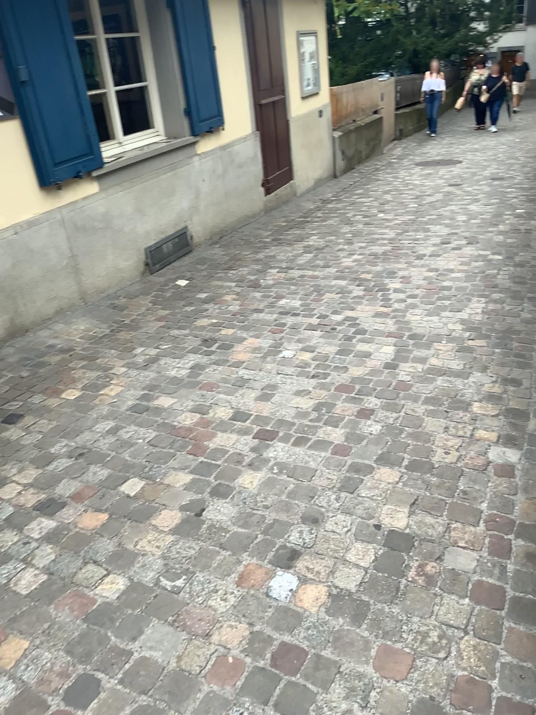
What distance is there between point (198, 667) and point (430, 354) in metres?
2.05

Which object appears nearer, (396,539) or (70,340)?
(396,539)

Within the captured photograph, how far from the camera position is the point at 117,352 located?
11.3 feet

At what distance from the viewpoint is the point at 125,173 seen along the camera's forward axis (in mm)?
4523

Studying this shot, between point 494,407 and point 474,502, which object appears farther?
point 494,407

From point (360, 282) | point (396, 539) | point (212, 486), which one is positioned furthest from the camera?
point (360, 282)

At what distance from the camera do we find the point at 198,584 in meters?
1.80

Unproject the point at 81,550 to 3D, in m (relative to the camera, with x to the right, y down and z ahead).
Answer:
(-0.62, 0.67, 1.98)

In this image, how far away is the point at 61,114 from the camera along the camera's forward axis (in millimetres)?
3697

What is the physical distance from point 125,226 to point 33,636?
3.45 meters

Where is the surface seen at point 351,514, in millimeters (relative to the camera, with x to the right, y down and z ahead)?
(290, 559, 2025)

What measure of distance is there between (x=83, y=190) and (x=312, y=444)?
2.74 meters

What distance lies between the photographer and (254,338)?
3506 mm

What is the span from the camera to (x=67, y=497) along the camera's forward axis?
2.25 metres

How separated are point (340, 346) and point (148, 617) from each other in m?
1.93

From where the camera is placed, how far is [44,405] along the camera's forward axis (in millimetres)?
2938

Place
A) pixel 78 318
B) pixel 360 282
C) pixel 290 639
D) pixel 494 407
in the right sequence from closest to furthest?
1. pixel 290 639
2. pixel 494 407
3. pixel 78 318
4. pixel 360 282

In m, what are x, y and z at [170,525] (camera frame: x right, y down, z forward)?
(-0.33, 0.61, 2.06)

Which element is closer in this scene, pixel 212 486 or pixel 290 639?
pixel 290 639

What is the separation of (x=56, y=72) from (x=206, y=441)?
2.57m

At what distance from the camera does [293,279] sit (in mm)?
4504

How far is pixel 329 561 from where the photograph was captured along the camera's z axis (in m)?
1.84

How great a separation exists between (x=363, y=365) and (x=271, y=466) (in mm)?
946
